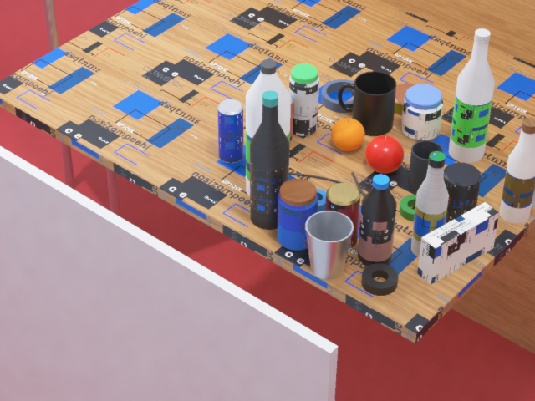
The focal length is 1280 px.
[INFO] depth reading for the cup at [328, 242]: 7.8 ft
[INFO] the bottle at [472, 104] camera depth: 8.6 ft
[INFO] the jar at [422, 112] depth from viewpoint: 8.9 ft
[INFO] line length the jar at [422, 112] to the bottle at [472, 104]: 0.4 ft
